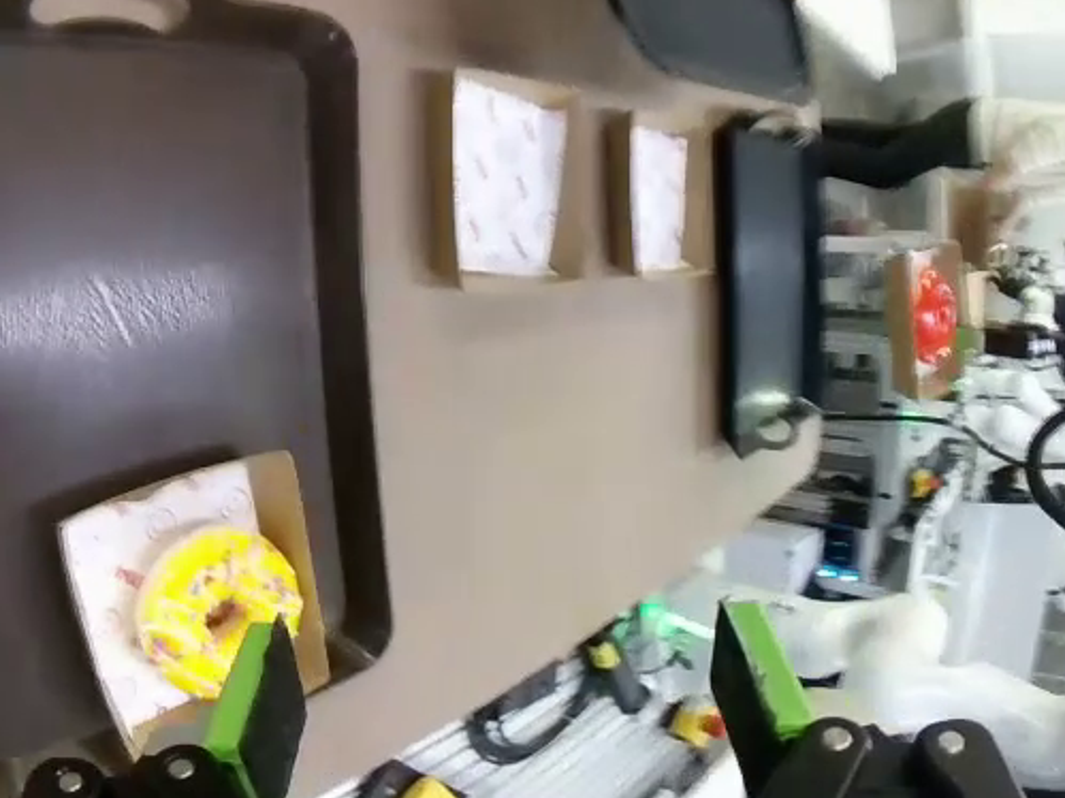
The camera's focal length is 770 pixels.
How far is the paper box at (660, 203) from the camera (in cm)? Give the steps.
True size ≈ 15.9 cm
Opposite edges: (660, 114), (660, 276)
Apparent size = 276 − 114 = 162 px
Depth = focal length × true size / apparent size = 770 × 15.9 / 162 = 75.6 cm
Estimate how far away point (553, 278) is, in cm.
59.8
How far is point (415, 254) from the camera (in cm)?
50.3
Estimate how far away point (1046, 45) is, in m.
3.163
